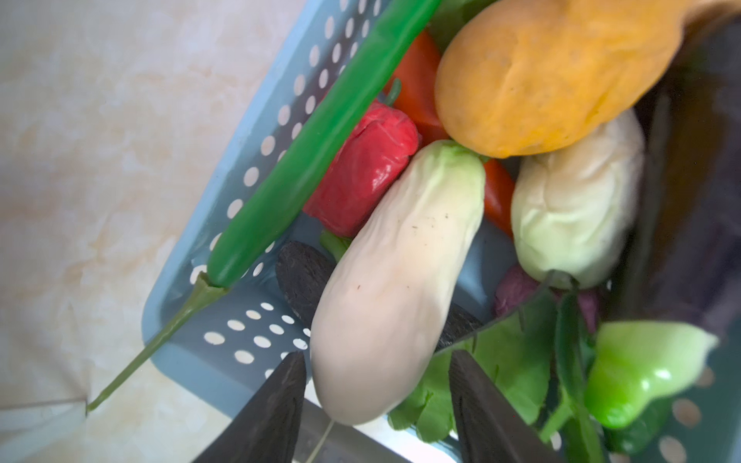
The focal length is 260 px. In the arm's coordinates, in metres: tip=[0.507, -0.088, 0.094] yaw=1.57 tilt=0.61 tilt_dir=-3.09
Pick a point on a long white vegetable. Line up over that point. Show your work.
Long white vegetable: at (392, 288)
Where the gripper would land: (372, 369)
Offset right in the image ≈ 0.008 m
Offset up in the image ≈ 0.027 m
Image right, in the arm's axes = (cos(yaw), sin(yaw)) = (cos(1.57), sin(1.57)) = (0.001, 1.000)
Image up, in the arm's axes = (-sin(yaw), cos(yaw)) = (-1.000, 0.001)
Move = offset right · image right + offset up · image up = 0.008 · (0.001, 1.000) + 0.027 · (-1.000, 0.001) = (-0.027, 0.008) m
Goal = tip + move = (0.507, -0.088) + (-0.027, 0.008) = (0.480, -0.080) m
Length of the move = √((-0.027)² + 0.008²) = 0.028 m
Lined up already (within 0.02 m)? 0.028 ≥ 0.02, so no
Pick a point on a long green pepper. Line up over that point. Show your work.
Long green pepper: at (313, 161)
Where the gripper would land: (372, 369)
Offset right in the image ≈ -0.019 m
Offset up in the image ≈ 0.068 m
Image right, in the arm's axes = (cos(yaw), sin(yaw)) = (cos(1.57), sin(1.57)) = (0.001, 1.000)
Image up, in the arm's axes = (-sin(yaw), cos(yaw)) = (-1.000, 0.001)
Move = offset right · image right + offset up · image up = -0.019 · (0.001, 1.000) + 0.068 · (-1.000, 0.001) = (-0.068, -0.019) m
Goal = tip + move = (0.507, -0.088) + (-0.068, -0.019) = (0.439, -0.107) m
Length of the move = √((-0.068)² + (-0.019)²) = 0.071 m
Lined up already (within 0.02 m)? 0.071 ≥ 0.02, so no
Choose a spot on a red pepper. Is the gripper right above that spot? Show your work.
Red pepper: at (361, 172)
Where the gripper would land: (372, 369)
Offset right in the image ≈ -0.005 m
Offset up in the image ≈ 0.074 m
Image right, in the arm's axes = (cos(yaw), sin(yaw)) = (cos(1.57), sin(1.57)) = (0.001, 1.000)
Image up, in the arm's axes = (-sin(yaw), cos(yaw)) = (-1.000, 0.001)
Move = offset right · image right + offset up · image up = -0.005 · (0.001, 1.000) + 0.074 · (-1.000, 0.001) = (-0.074, -0.005) m
Goal = tip + move = (0.507, -0.088) + (-0.074, -0.005) = (0.433, -0.093) m
Length of the move = √((-0.074)² + (-0.005)²) = 0.074 m
Lined up (within 0.02 m)? 0.074 ≥ 0.02, so no
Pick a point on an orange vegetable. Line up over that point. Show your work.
Orange vegetable: at (541, 72)
Where the gripper would land: (372, 369)
Offset right in the image ≈ 0.057 m
Offset up in the image ≈ 0.095 m
Image right, in the arm's axes = (cos(yaw), sin(yaw)) = (cos(1.57), sin(1.57)) = (0.001, 1.000)
Image up, in the arm's axes = (-sin(yaw), cos(yaw)) = (-1.000, 0.001)
Move = offset right · image right + offset up · image up = 0.057 · (0.001, 1.000) + 0.095 · (-1.000, 0.001) = (-0.095, 0.057) m
Goal = tip + move = (0.507, -0.088) + (-0.095, 0.057) = (0.412, -0.031) m
Length of the move = √((-0.095)² + 0.057²) = 0.111 m
Lined up already (within 0.02 m)? 0.111 ≥ 0.02, so no
